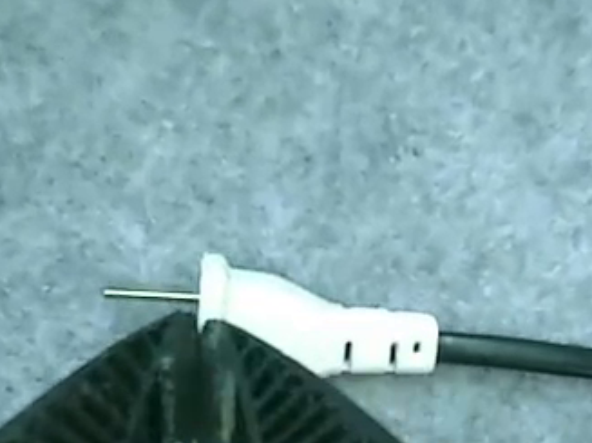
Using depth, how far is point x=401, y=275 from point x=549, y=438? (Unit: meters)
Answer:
Around 0.038 m
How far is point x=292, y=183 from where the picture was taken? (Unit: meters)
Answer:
Around 0.136 m
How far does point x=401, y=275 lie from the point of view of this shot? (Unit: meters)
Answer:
Around 0.139 m
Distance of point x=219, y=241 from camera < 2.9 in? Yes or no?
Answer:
No
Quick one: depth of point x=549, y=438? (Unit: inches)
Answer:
Around 5.6 in
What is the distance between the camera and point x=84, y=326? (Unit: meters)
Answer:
Around 0.141 m
